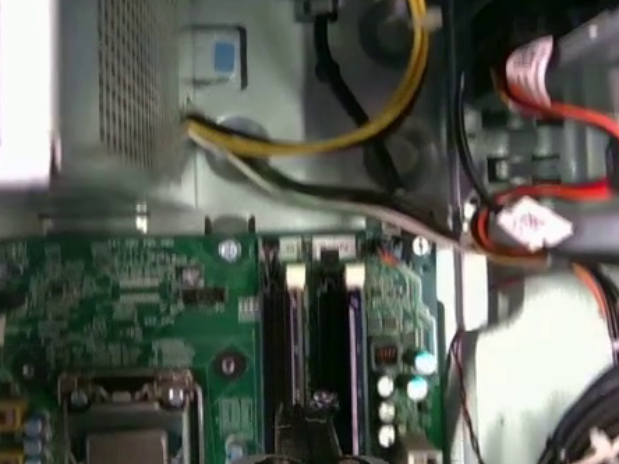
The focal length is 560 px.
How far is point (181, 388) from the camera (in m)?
0.206
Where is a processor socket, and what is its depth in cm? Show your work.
Location: (134, 427)
Endpoints: (66, 441), (202, 432)
Span in pixels = sqrt((202 - 66)^2 + (441 - 432)^2) = 136 px
Real span ≈ 5.0 cm
Depth = focal length * real span / span in pixels = 560 * 5.0 / 136 = 20.6 cm
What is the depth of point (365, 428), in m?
0.198
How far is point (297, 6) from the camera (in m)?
0.225
